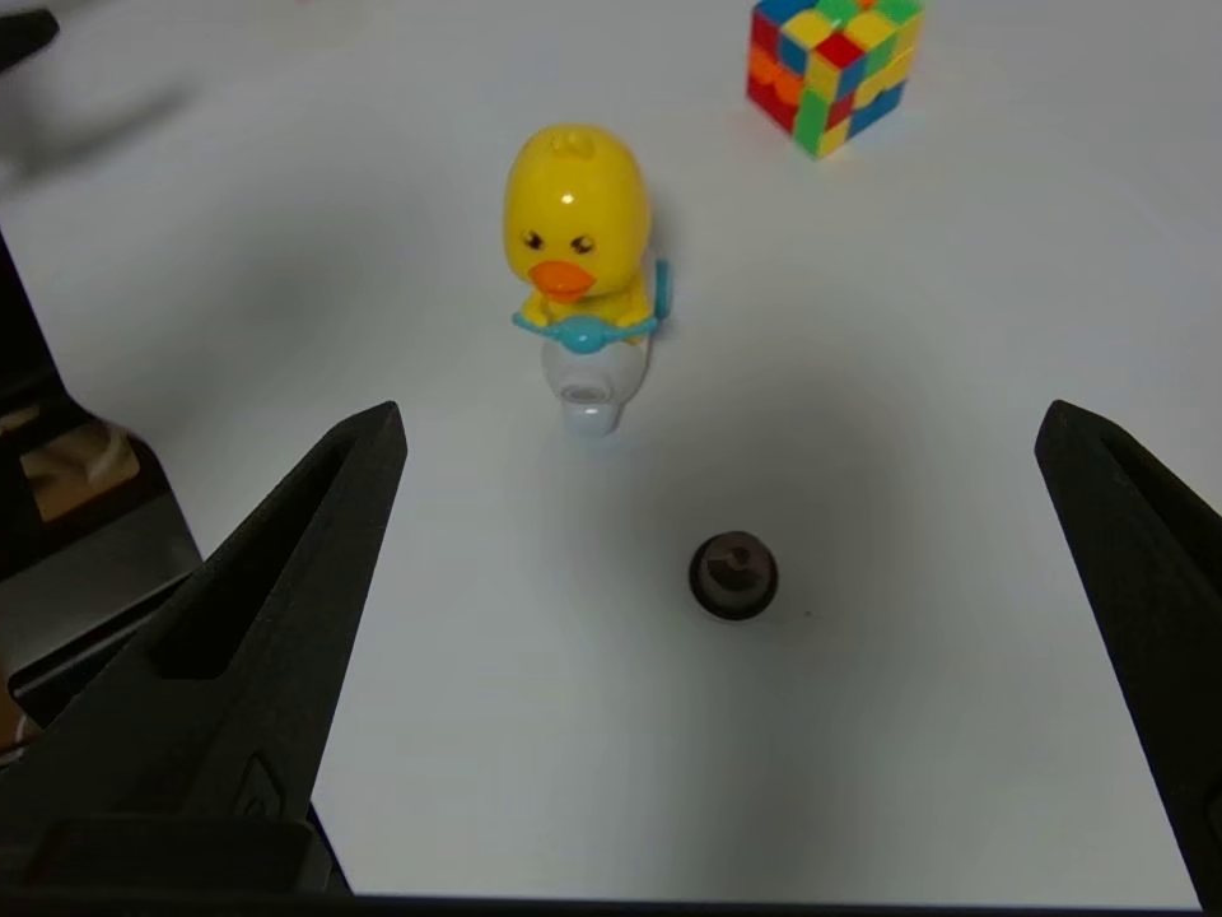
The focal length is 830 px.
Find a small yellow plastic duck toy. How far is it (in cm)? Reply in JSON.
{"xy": [574, 192], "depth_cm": 26.2}
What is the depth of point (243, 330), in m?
0.38
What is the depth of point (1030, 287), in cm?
37.7
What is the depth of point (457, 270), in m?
0.39
